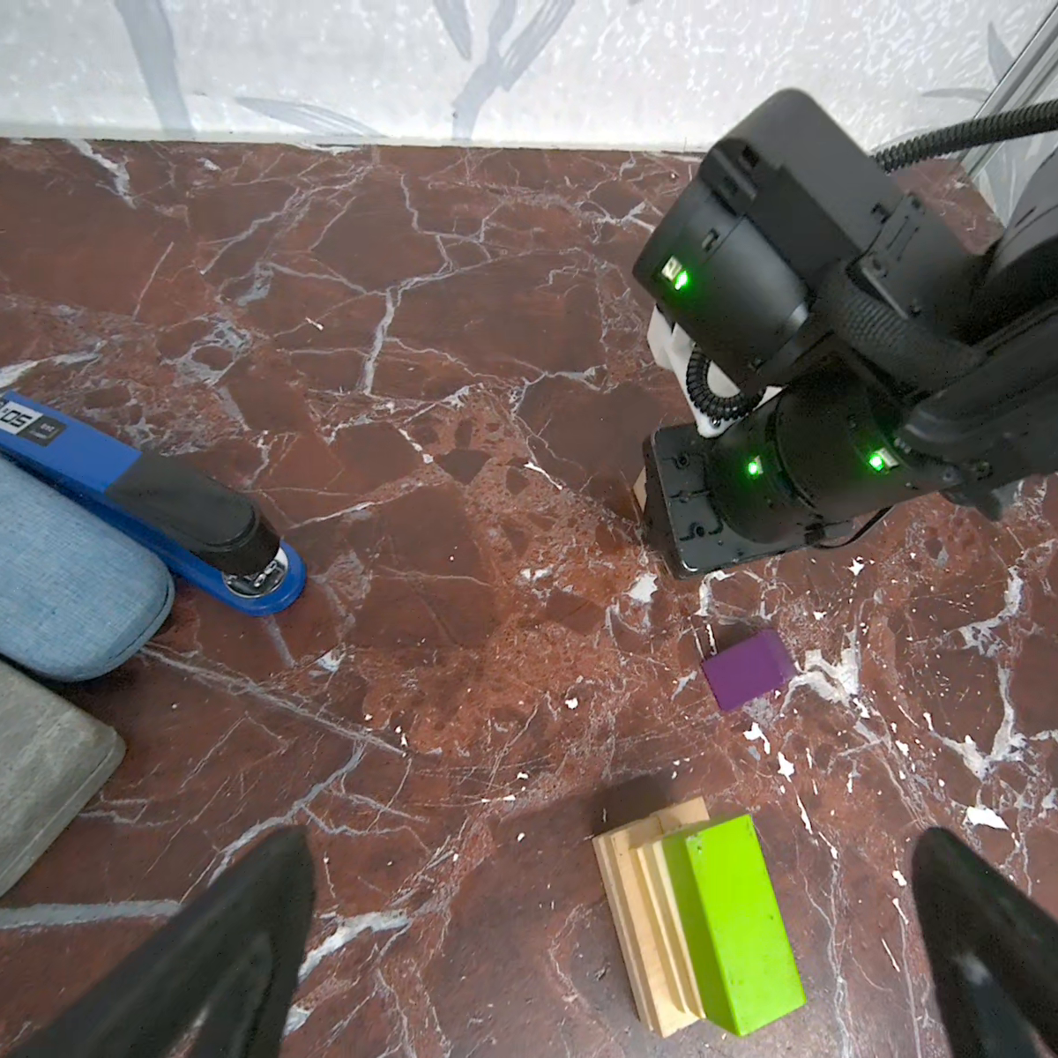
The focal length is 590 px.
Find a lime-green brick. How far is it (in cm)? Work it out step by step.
Position in the image: (719, 875)
Endpoints: (687, 940), (779, 913)
Span in the image = sqrt((779 - 687)^2 + (940 - 913)^2) = 96 px
Actual span: about 3.6 cm
Depth = focal length * actual span / span in the image = 590 * 3.6 / 96 = 22.1 cm
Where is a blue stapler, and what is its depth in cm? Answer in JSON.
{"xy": [196, 523], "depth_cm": 25.1}
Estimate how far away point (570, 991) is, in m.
0.269
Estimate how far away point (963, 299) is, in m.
0.178
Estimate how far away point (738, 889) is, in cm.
22.2
